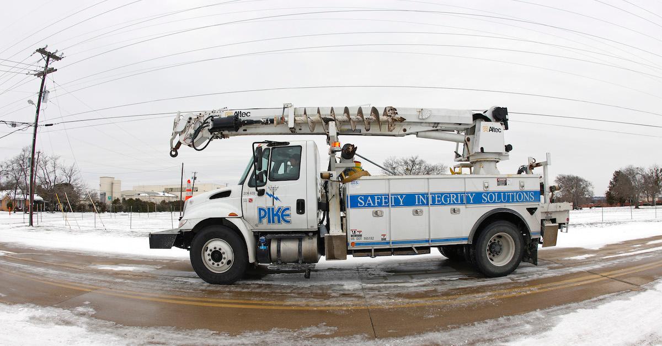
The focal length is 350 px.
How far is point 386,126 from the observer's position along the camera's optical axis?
294 inches

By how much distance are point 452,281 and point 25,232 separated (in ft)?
69.3

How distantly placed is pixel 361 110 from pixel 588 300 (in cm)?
488

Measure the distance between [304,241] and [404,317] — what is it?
245 cm

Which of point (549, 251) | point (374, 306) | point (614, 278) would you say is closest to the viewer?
point (374, 306)

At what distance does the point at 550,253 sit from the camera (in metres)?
9.21

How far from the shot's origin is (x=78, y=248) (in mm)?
11727

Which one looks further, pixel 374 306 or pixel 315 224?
pixel 315 224

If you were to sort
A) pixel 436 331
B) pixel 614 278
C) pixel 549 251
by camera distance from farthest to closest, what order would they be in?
pixel 549 251 → pixel 614 278 → pixel 436 331

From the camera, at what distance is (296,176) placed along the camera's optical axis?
6414mm

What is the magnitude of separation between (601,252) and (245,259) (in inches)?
354

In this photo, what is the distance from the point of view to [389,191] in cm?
635

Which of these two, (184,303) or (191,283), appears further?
(191,283)

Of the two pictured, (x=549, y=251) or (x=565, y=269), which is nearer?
(x=565, y=269)

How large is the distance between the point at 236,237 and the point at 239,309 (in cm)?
163

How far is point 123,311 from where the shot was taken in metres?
5.00

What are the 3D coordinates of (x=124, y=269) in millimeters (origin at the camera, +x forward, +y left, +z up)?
(7945, 4671, -2195)

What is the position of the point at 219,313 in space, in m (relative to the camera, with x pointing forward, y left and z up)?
(4.83, 1.54, -1.94)

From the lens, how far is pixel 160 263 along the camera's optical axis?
28.7 ft

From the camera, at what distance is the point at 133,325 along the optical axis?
4.41 m

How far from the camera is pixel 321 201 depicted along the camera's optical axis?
678 cm

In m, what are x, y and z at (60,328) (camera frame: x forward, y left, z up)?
(4.30, 3.32, -1.91)

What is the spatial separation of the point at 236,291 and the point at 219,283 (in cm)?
54
